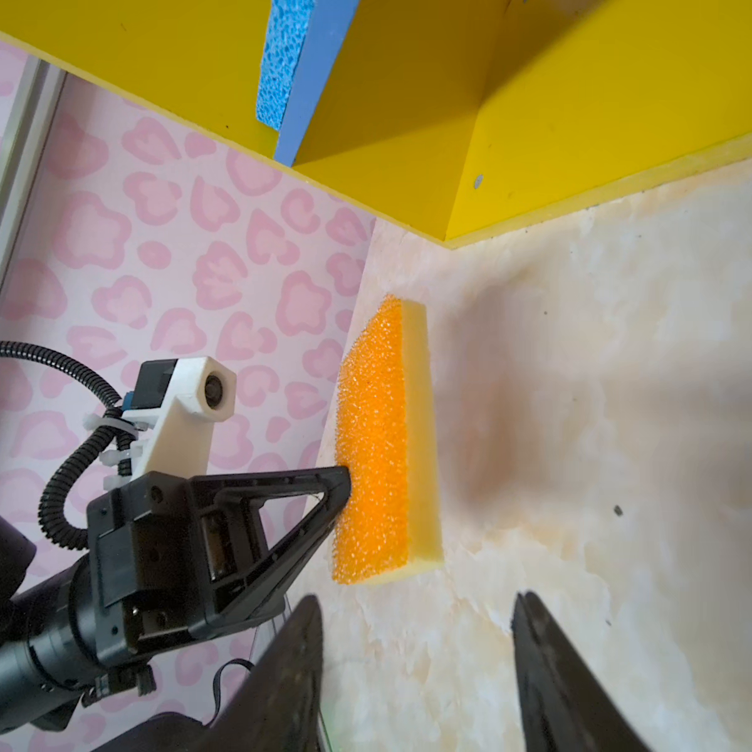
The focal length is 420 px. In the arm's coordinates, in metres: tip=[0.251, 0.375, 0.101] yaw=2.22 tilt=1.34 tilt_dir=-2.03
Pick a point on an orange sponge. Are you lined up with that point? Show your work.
Orange sponge: at (387, 544)
Spot straight below the gripper: (673, 632)
Gap right in the picture ≈ -0.059 m
Gap up in the picture ≈ 0.030 m
Picture right, in the arm's axes = (cos(yaw), sin(yaw)) = (cos(2.22), sin(2.22)) = (-0.605, 0.797)
Picture up, in the arm's axes = (-sin(yaw), cos(yaw)) = (-0.797, -0.605)
Move = gap right × picture right + gap up × picture up = -0.059 × (-0.605, 0.797) + 0.030 × (-0.797, -0.605) = (0.012, -0.065) m
New position = tip + move = (0.251, 0.375) + (0.012, -0.065) = (0.263, 0.310) m
Distance to move = √(0.012² + (-0.065)²) = 0.066 m
Lined up (within 0.02 m)? 0.066 ≥ 0.02, so no
